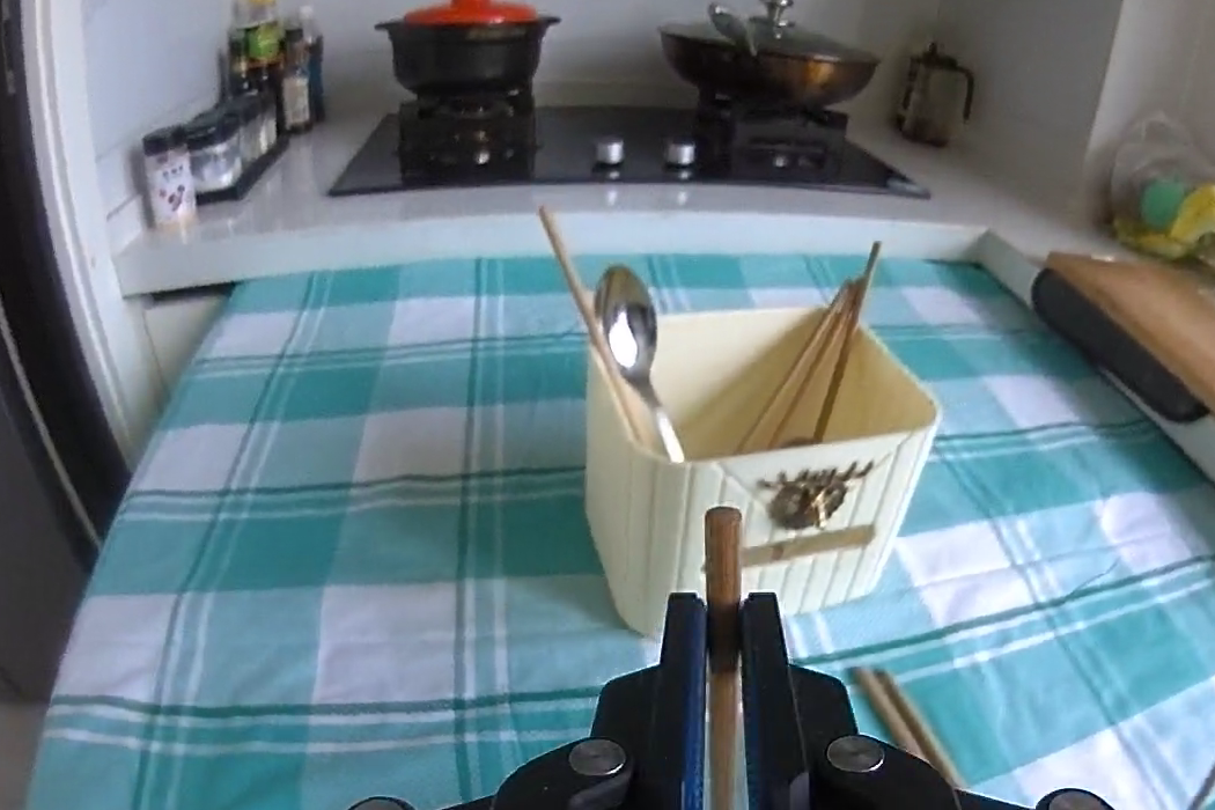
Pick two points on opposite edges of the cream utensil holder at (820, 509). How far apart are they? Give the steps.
Actual size ≈ 17.4 cm
Edge pixels: (738, 311), (786, 612)
Apparent size = √((786 - 738)² + (612 - 311)²) = 305 px
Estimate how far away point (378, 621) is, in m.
0.35
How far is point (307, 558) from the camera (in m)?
0.38
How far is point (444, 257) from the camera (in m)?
0.68
